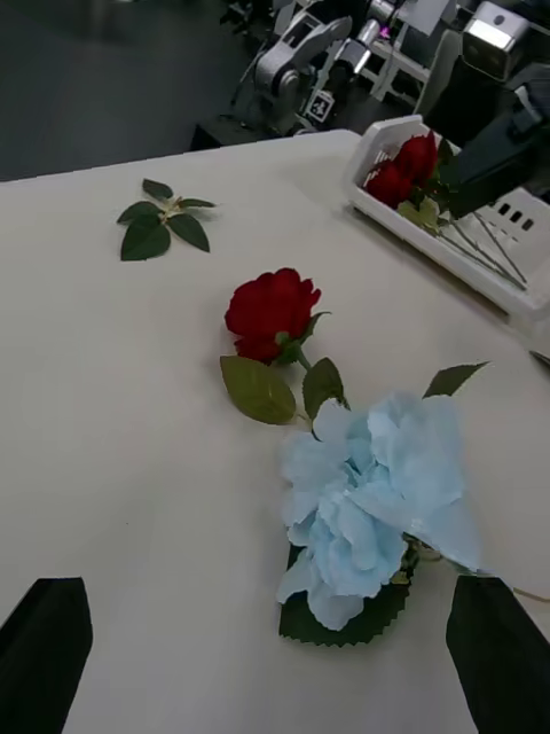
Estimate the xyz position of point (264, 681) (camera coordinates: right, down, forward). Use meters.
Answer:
(-0.004, 0.168, 0.237)

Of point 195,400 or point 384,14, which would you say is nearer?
point 195,400

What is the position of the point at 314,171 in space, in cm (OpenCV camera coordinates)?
(7.2, -33.5, 76.5)

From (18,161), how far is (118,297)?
1889mm

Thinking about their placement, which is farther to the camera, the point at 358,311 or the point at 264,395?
the point at 358,311

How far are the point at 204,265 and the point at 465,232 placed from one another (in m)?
0.572

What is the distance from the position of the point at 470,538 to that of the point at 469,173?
252 mm

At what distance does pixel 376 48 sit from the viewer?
252.4 cm

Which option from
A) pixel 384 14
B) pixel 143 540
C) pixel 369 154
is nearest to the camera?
pixel 143 540

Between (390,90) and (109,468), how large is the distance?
5877mm

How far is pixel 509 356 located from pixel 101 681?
1.898 feet

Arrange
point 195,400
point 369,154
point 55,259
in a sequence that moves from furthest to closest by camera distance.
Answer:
point 369,154
point 55,259
point 195,400

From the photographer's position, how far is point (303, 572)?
257mm

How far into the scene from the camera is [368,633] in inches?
10.49

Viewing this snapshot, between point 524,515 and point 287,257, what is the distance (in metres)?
0.365

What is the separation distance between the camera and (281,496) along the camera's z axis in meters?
0.318

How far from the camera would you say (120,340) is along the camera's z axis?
35.5 centimetres

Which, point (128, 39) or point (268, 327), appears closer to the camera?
point (268, 327)

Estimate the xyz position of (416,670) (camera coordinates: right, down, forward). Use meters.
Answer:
(0.088, 0.186, 0.273)

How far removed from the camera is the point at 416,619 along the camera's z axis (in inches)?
11.62

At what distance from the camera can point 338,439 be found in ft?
0.849

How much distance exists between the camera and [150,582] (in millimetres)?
248

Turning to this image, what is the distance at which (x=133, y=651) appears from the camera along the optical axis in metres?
0.224
